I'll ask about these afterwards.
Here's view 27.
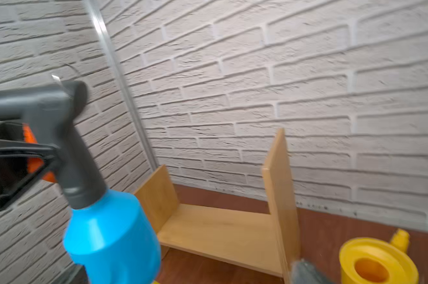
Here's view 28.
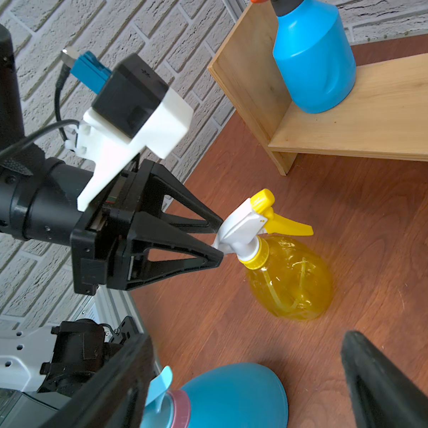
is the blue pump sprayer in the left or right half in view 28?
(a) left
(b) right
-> (b)
